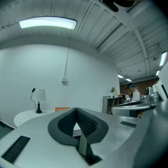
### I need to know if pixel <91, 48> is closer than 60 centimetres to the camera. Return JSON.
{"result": false}

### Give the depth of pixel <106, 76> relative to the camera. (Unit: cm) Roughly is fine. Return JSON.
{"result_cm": 144}

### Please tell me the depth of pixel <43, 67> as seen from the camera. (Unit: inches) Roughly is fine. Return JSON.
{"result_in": 30}

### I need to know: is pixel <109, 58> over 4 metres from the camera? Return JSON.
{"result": false}

